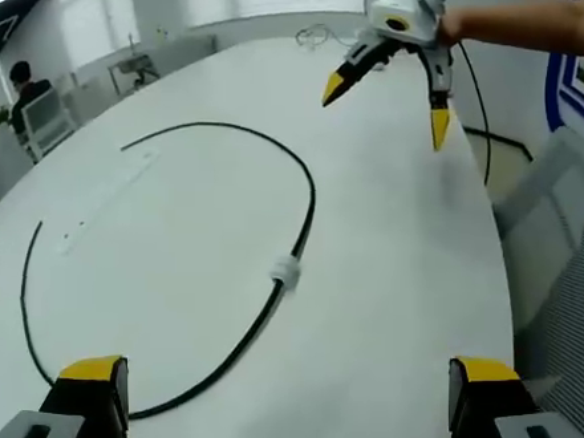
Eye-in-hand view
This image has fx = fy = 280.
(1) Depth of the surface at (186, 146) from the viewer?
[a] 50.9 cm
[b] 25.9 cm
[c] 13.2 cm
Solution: [a] 50.9 cm
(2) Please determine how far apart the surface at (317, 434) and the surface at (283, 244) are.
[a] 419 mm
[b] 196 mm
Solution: [b] 196 mm
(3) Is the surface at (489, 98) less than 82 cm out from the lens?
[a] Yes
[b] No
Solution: [b] No
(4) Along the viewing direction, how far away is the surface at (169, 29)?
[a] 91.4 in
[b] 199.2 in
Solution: [a] 91.4 in
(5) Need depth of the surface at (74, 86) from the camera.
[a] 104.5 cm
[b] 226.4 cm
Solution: [b] 226.4 cm
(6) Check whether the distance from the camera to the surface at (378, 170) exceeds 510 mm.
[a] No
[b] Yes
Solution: [a] No
